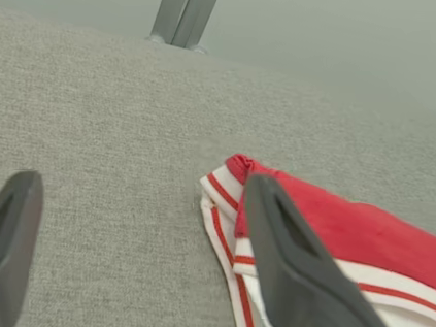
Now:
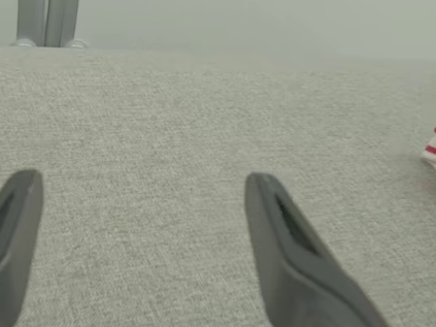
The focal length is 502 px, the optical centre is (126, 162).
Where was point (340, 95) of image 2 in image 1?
[432, 142]
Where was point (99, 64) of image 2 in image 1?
[240, 74]
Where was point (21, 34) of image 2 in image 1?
[154, 31]
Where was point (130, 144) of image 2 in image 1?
[264, 141]
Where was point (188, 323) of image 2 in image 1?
hidden
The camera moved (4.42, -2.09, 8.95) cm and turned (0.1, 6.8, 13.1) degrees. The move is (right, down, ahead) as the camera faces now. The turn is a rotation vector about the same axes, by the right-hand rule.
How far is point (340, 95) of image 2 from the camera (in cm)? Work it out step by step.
In image 1: (432, 142)
Lens distortion: small
Without the rotation = (432, 142) rotated by (-0.1, -6.8, -13.1) degrees = (345, 86)
Disparity in y = 86 - 95 = -9 px, too small to triangulate
Estimated depth ~ 35.6 cm
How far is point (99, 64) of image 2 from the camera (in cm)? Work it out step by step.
In image 1: (240, 74)
Lens distortion: small
Without the rotation = (240, 74) rotated by (-0.1, -6.8, -13.1) degrees = (157, 60)
Disparity in x = 157 - 99 = 58 px
Pixels from centre = 157 - 126 = 31 px
Depth = (focal length * move right - pixels from centre * move ahead) / disparity = (502 * 4.42 - 31 * 8.95) / 58 = (2218.84 - 277.45) / 58 = 1941.39 / 58 = 33.5 cm
